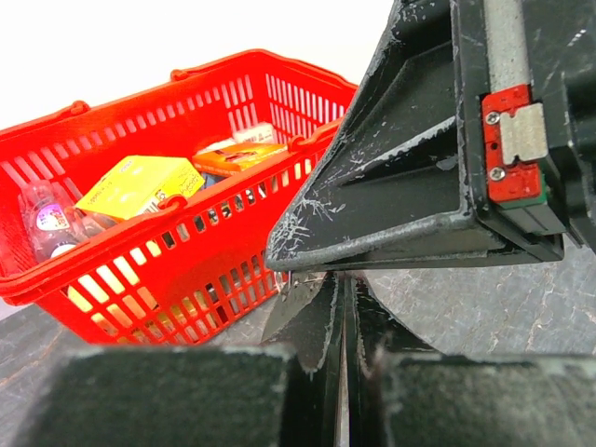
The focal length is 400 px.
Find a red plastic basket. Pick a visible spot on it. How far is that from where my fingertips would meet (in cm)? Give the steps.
Where the fingertips would meet: at (346, 274), depth ≈ 14.9 cm
Red plastic basket: at (168, 277), depth ≈ 41.9 cm
Ahead = object depth - fingertip depth = 41.9 - 14.9 = 27.0 cm
Right of the fingertips ≈ -19.0 cm
Down from the fingertips ≈ 3.7 cm
Total distance = √(ahead² + right² + down²) = √(27.0² + (-19.0)² + 3.7²) = 33.2 cm
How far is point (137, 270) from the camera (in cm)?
38.9
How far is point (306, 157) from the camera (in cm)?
46.8
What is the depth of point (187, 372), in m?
0.03
